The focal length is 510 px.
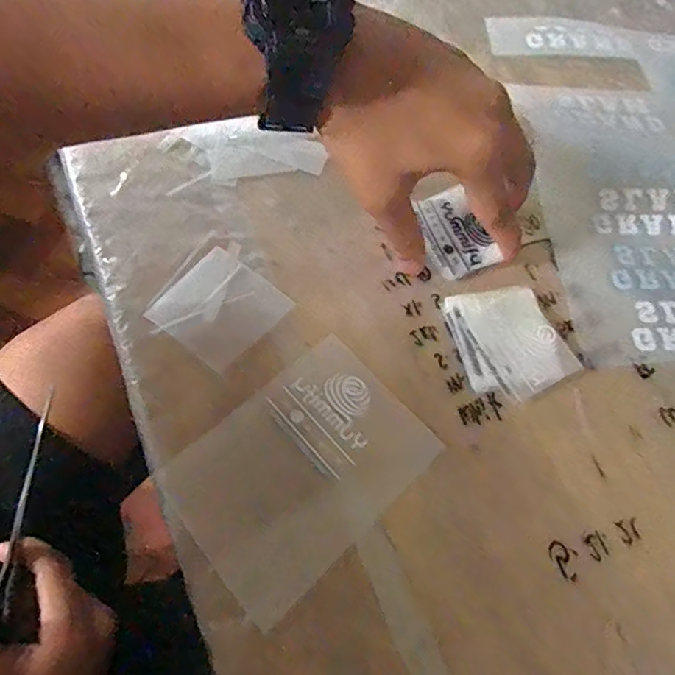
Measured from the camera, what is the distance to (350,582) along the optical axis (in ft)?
0.74

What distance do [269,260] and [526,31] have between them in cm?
30.0

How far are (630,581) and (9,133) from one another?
0.37 m

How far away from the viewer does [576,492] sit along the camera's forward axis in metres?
0.26

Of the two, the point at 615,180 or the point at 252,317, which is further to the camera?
the point at 615,180

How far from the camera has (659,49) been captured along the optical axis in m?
0.43

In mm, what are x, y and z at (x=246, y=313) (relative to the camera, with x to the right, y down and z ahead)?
(-49, -13, 274)

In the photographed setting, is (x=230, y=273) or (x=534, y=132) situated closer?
(x=230, y=273)

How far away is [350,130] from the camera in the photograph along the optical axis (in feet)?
0.77

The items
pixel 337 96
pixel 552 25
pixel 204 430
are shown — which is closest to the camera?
pixel 337 96

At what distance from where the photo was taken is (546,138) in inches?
14.01

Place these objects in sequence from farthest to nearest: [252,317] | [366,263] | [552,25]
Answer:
[552,25], [366,263], [252,317]

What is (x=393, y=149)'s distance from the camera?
0.24 meters

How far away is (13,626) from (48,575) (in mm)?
34

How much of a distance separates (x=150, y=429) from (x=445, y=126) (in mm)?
198

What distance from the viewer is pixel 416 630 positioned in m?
0.23

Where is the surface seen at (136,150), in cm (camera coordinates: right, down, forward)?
(-12.3, -11.5, 31.2)

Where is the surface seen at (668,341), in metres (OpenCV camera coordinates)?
(0.195, 0.003, 0.305)

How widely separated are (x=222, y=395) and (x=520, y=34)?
14.69 inches

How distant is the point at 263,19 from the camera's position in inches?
7.72

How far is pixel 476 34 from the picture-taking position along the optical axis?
408 mm

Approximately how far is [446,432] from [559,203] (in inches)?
7.06

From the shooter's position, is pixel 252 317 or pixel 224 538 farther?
pixel 252 317
